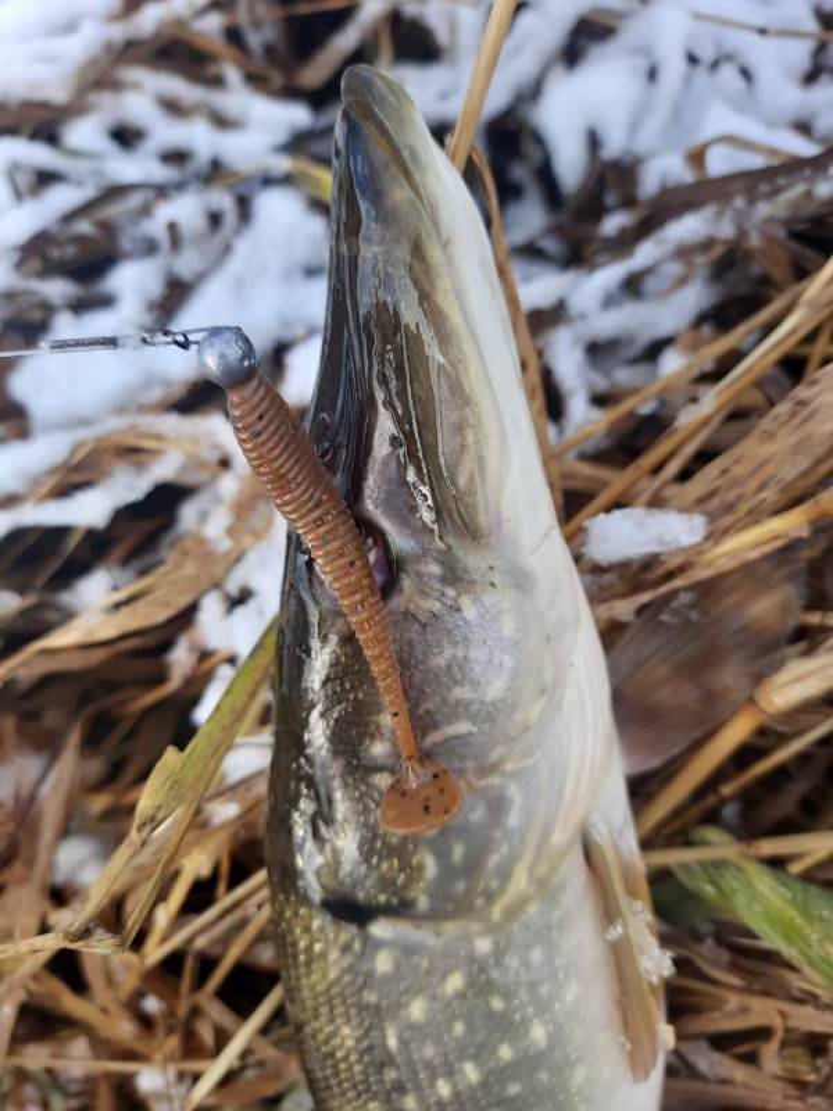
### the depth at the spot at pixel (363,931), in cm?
27.7 cm.

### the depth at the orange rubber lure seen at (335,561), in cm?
22.6 cm.

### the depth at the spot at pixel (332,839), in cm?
27.4 cm.

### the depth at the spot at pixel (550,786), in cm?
27.4 cm.

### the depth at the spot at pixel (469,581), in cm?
25.5 cm.

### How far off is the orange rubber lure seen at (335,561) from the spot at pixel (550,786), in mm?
75 mm.

